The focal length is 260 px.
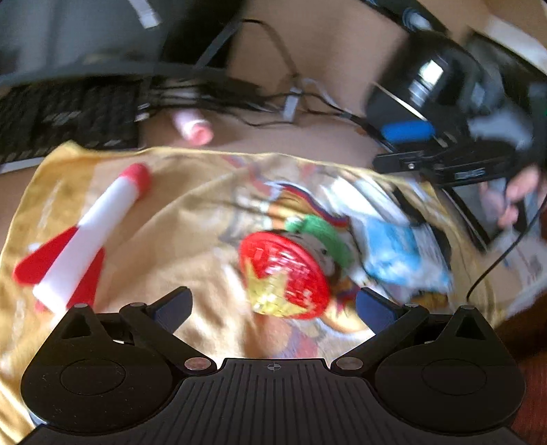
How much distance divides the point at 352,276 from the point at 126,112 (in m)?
0.327

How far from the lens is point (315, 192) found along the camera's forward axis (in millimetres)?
340

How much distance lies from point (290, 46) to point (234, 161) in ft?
0.938

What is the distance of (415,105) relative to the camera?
0.356m

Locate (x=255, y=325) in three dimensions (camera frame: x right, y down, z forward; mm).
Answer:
(-14, 80, 191)

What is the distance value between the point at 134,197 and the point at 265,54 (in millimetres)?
374

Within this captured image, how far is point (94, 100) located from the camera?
9.67 inches

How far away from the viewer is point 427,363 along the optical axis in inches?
2.00

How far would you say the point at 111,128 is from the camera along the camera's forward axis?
0.249 m

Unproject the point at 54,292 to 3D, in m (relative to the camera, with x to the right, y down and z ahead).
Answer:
(-0.137, 0.043, 0.114)

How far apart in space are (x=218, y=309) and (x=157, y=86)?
1.203 feet

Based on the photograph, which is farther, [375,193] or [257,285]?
[375,193]

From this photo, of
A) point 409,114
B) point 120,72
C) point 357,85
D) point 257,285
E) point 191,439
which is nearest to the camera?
point 191,439

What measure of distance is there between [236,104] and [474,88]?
0.441 m

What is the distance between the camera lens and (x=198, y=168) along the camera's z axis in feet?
0.968

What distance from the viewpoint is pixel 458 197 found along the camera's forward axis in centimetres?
47.7

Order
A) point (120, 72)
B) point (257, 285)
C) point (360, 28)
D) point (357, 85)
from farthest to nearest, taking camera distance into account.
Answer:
point (357, 85) → point (360, 28) → point (120, 72) → point (257, 285)

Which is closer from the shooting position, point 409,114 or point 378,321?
point 378,321

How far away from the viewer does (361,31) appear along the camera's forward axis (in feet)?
1.351

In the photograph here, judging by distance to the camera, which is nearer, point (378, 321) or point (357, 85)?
point (378, 321)

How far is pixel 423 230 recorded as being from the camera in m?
0.285

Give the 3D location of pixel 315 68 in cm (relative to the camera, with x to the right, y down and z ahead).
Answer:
(8.8, -32.0, 46.7)

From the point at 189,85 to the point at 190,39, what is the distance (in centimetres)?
15.2
